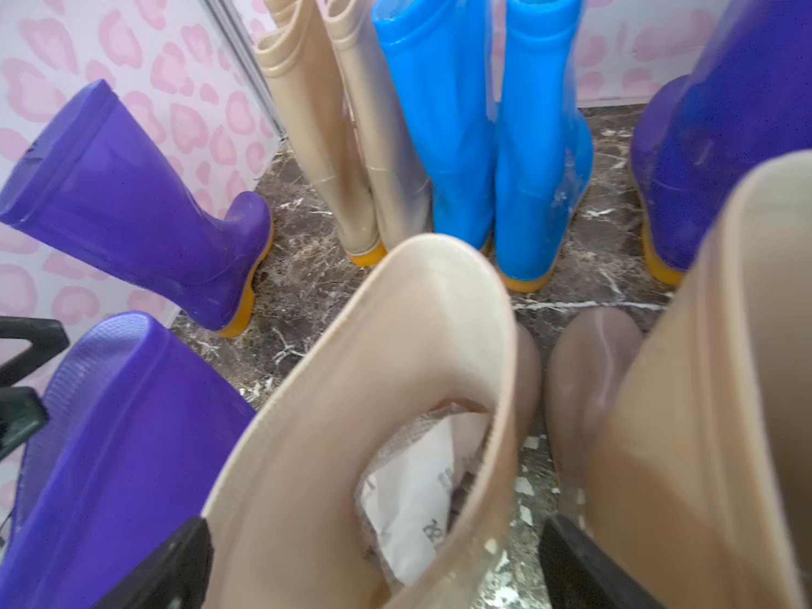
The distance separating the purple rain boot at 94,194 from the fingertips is 39.9 centimetres.
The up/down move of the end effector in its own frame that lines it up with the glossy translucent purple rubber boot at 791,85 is 10.8 centimetres up.
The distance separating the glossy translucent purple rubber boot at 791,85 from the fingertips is 28.4 centimetres.
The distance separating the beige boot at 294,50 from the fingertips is 30.1 centimetres.
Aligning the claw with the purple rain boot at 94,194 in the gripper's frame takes 26.4 centimetres left and 4.0 centimetres up.
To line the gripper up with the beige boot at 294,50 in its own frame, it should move 5.9 centimetres left and 13.8 centimetres up.
